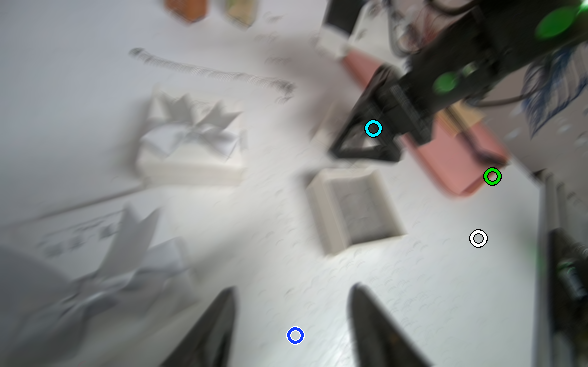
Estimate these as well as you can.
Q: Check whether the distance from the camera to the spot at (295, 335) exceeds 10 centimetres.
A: Yes.
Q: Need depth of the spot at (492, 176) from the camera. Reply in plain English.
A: The spot at (492, 176) lies at roughly 36.5 centimetres from the camera.
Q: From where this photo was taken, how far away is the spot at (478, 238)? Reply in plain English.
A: The range from the camera to the spot at (478, 238) is 28.7 centimetres.
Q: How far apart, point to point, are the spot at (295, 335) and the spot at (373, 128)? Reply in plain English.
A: The 3D distance between the spot at (295, 335) and the spot at (373, 128) comes to 17.4 centimetres.
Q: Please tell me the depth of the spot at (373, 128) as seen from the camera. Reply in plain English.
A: The camera is separated from the spot at (373, 128) by 19.1 centimetres.
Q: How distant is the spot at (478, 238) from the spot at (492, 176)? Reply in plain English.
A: Between the spot at (492, 176) and the spot at (478, 238), the distance is 14.9 centimetres.
